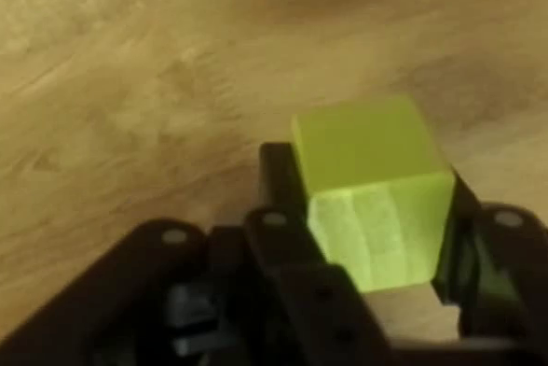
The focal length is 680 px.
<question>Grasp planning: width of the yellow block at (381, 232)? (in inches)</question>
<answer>My estimate is 1.2 in.</answer>
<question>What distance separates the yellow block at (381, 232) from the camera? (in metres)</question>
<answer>It's 0.141 m away.</answer>
